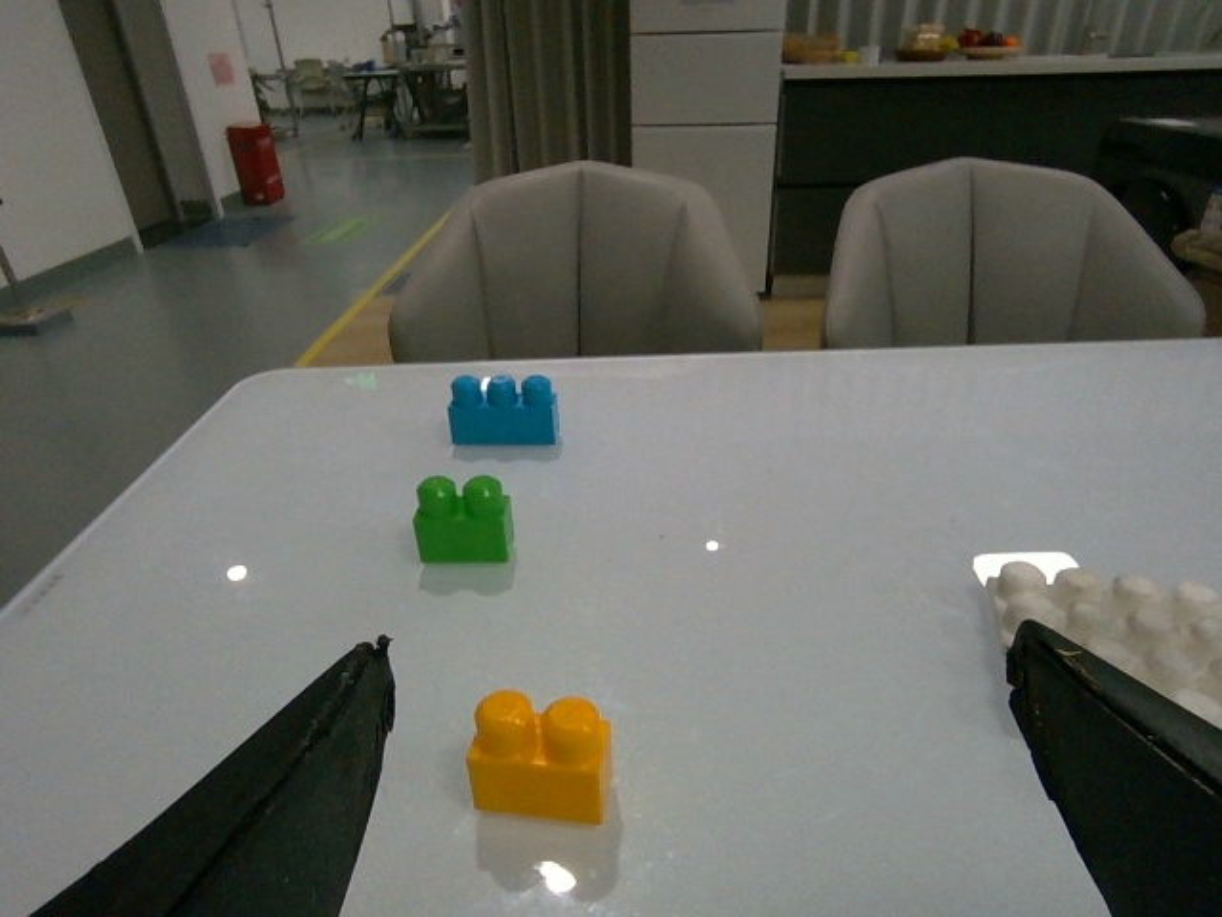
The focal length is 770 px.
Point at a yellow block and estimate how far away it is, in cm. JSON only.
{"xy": [537, 765], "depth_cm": 35.1}
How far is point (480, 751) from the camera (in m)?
0.356
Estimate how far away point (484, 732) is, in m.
0.351
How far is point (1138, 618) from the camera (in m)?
0.433
